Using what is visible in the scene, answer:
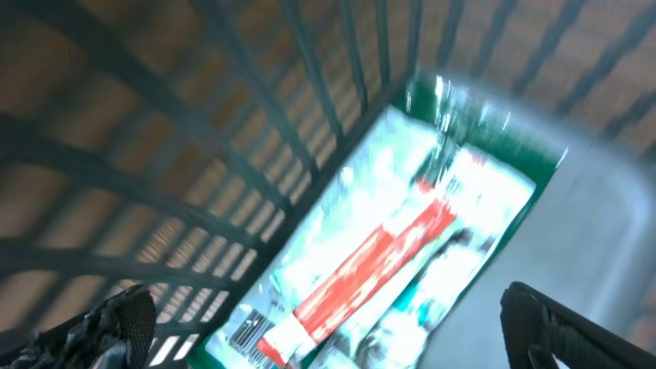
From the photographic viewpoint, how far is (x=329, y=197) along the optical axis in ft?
0.866

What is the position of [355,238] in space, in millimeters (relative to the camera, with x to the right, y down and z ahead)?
(17, 35, 220)

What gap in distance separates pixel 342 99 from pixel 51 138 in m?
0.174

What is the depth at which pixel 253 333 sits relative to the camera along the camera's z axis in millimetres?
239

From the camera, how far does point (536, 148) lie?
0.257 meters

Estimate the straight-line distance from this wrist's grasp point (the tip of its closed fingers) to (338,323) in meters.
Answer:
0.122

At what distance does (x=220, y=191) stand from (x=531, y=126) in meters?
0.239

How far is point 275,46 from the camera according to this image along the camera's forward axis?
0.159 m

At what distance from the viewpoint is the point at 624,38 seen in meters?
0.188

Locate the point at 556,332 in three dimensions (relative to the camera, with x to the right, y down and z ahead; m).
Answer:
(0.049, 0.032, 0.071)

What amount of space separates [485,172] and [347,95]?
119 mm

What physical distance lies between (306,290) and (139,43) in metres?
0.167

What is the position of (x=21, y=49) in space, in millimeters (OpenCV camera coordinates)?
(-81, -36, 87)

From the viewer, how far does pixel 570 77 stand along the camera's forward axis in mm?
225

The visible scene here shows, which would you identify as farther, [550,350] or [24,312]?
[24,312]

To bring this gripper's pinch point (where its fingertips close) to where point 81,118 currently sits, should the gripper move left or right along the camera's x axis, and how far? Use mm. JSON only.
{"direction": "left", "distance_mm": 79}

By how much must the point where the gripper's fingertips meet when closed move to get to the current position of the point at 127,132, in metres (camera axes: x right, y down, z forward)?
(-0.073, -0.053, 0.026)

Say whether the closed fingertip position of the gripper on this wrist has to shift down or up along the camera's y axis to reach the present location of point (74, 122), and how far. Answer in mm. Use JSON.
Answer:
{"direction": "up", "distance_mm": 54}

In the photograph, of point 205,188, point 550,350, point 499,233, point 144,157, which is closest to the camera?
point 550,350

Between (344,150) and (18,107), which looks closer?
(18,107)

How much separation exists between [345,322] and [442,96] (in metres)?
0.195

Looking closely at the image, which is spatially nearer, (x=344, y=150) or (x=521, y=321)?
(x=521, y=321)

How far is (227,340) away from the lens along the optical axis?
242mm

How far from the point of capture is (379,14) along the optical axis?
222 mm

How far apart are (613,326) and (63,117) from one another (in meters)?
0.307

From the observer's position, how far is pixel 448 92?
0.279m

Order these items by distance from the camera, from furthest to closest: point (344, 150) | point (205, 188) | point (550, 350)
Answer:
point (344, 150)
point (205, 188)
point (550, 350)
